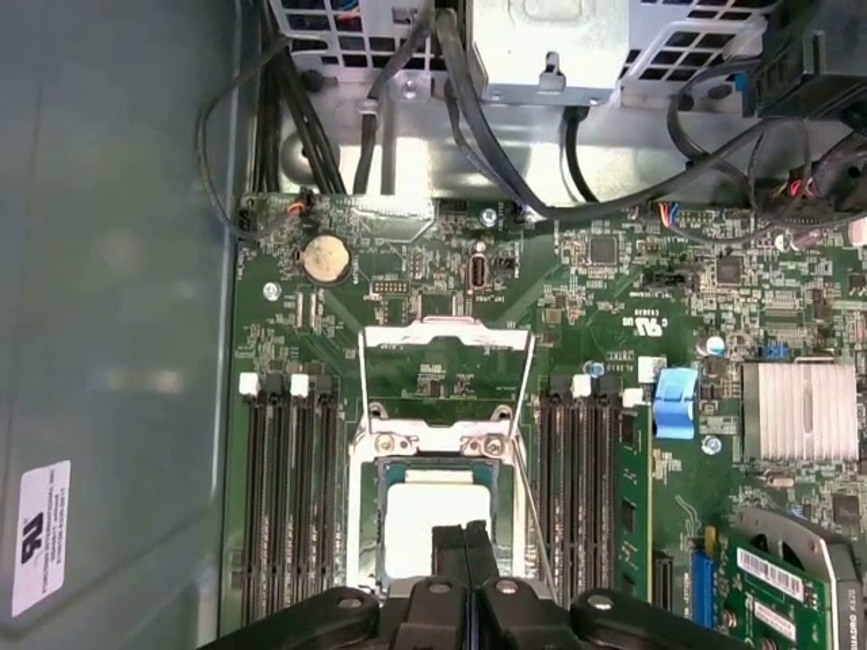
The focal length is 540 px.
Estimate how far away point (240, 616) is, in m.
0.221
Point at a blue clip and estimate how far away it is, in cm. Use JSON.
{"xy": [675, 386], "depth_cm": 23.1}
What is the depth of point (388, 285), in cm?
23.6
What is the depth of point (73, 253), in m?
0.127
